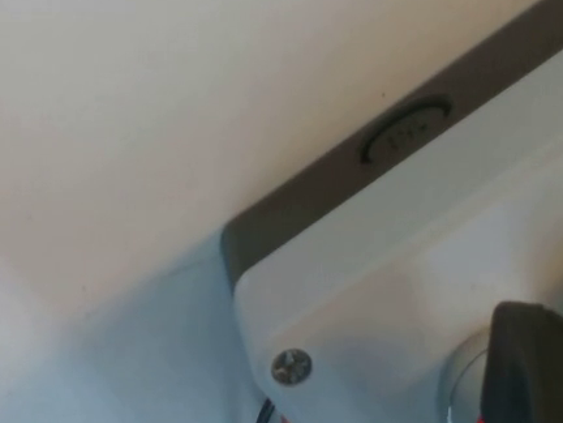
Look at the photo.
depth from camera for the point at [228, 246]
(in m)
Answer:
0.183m
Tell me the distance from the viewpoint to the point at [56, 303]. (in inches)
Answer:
7.7in
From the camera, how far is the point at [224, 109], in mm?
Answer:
187mm
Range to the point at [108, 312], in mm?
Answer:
197mm
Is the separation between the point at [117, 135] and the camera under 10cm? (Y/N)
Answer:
N
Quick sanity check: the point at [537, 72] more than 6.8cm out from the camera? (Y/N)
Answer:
Y
